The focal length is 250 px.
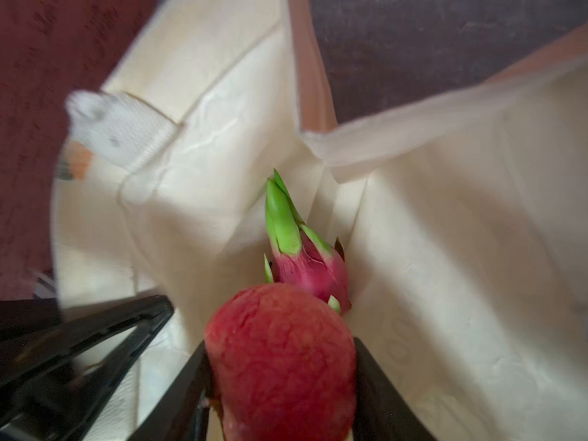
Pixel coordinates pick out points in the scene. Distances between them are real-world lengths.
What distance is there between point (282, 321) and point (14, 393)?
11.3 cm

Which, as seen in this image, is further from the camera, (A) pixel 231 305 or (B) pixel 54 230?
(B) pixel 54 230

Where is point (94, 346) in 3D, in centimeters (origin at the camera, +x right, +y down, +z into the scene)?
(-10.5, 6.2, 12.4)

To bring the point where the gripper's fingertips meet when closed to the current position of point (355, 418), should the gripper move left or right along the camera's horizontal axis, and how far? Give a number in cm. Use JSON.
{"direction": "right", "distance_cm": 2.8}

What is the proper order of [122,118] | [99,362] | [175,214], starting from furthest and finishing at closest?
1. [175,214]
2. [99,362]
3. [122,118]

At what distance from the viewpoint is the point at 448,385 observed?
19.7 centimetres

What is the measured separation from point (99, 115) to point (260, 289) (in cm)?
9.6

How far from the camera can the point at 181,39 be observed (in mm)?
87

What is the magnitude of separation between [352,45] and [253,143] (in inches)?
11.64

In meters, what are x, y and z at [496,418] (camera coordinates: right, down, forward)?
(0.123, 0.113, 0.164)

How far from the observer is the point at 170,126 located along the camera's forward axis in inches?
4.44

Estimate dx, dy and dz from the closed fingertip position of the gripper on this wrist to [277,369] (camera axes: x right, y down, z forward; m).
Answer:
(0.003, -0.011, -0.028)

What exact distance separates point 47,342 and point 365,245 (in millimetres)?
270

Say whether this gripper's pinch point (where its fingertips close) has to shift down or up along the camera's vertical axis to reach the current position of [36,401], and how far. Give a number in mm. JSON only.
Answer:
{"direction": "down", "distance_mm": 26}

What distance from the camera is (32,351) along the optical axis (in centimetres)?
9.6

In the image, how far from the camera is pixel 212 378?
7.4 centimetres

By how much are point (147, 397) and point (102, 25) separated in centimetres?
55.0

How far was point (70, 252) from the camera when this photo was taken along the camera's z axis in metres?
0.110

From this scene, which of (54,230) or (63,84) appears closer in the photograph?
(54,230)

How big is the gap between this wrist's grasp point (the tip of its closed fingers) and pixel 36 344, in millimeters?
101

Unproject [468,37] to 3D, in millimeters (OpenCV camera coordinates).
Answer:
(216, -214, 321)

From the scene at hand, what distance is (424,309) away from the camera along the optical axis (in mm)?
226

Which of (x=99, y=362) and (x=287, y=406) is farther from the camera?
(x=99, y=362)

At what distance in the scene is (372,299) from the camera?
272mm

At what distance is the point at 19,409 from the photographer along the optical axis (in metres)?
0.095

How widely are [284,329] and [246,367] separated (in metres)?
0.014

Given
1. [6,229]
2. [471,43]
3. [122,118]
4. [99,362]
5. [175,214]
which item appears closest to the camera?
[122,118]
